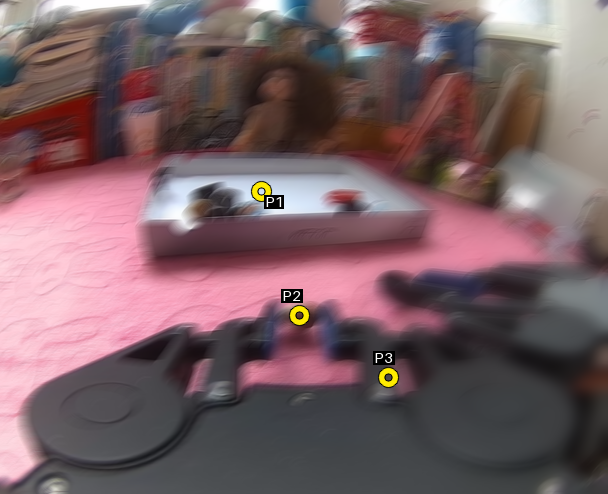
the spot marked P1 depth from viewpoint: 37.5 cm
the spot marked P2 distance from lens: 15.3 cm
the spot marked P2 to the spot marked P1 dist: 25.2 cm
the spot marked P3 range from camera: 6.5 cm
